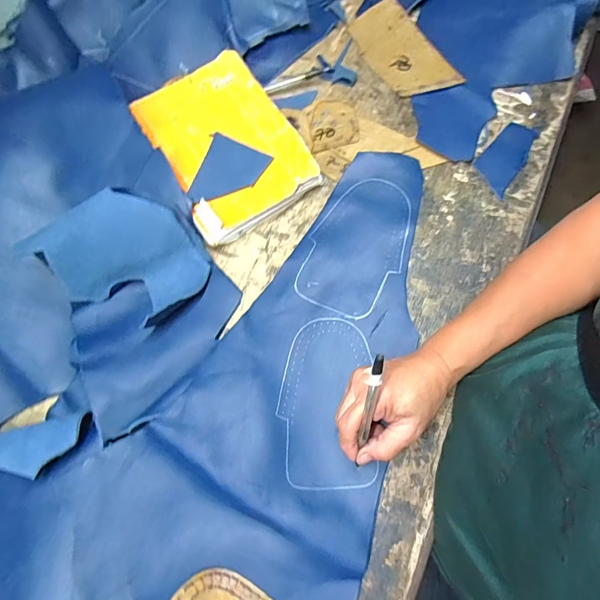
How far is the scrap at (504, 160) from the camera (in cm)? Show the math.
Edges: (534, 130), (492, 190)
Real span ≈ 8.3 cm
Span in pixels = √((534 - 492)² + (190 - 130)²) = 73 px
Focal length ≈ 390 px
Depth = focal length · real span / span in pixels = 390 · 8.3 / 73 = 44.3 cm
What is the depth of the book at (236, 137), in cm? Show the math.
Edges: (188, 73), (270, 216)
Real span ≈ 18.4 cm
Span in pixels = √((270 - 188)² + (216 - 73)²) = 165 px
Depth = focal length · real span / span in pixels = 390 · 18.4 / 165 = 43.5 cm
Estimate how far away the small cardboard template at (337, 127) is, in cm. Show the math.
Edges: (334, 101), (334, 149)
Real span ≈ 5.6 cm
Span in pixels = 149 - 101 = 48 px
Depth = focal length · real span / span in pixels = 390 · 5.6 / 48 = 45.5 cm
